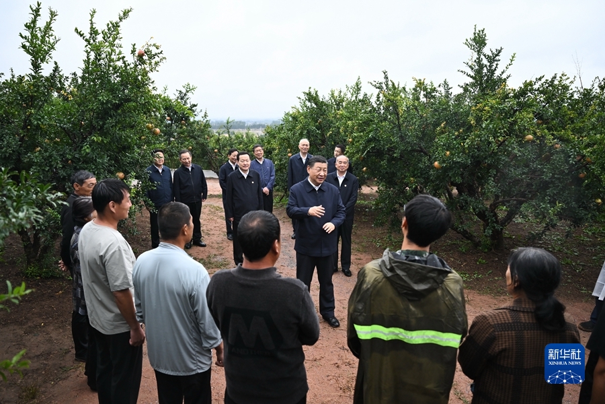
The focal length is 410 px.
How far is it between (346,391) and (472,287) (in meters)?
3.16

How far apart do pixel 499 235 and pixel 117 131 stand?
626 cm

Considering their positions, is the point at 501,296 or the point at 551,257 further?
the point at 501,296

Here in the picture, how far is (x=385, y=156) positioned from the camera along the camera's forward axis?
710cm

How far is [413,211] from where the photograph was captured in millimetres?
1981

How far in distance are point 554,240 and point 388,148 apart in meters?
3.39

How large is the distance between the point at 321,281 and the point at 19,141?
4213 millimetres

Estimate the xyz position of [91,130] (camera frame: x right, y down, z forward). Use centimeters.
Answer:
(-277, -94, 533)

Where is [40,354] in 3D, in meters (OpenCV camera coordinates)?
(-2.64, 1.54, 4.10)

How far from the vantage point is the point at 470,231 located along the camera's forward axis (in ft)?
25.0

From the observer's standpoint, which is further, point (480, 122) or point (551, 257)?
point (480, 122)

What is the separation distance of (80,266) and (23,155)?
9.58ft

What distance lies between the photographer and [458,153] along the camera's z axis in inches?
233

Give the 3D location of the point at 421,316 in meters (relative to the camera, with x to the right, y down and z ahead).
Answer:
(0.56, 0.54, 1.92)

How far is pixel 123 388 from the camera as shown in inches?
112

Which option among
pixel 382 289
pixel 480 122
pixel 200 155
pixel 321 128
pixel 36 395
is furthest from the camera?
pixel 200 155

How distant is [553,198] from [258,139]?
11.3m

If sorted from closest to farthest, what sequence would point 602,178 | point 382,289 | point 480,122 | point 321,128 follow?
point 382,289 → point 602,178 → point 480,122 → point 321,128

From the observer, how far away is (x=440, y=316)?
1.91m

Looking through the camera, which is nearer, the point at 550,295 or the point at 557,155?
the point at 550,295

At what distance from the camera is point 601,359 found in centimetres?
205

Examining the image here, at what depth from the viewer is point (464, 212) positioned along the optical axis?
6.48m

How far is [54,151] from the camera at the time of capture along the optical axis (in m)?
5.05
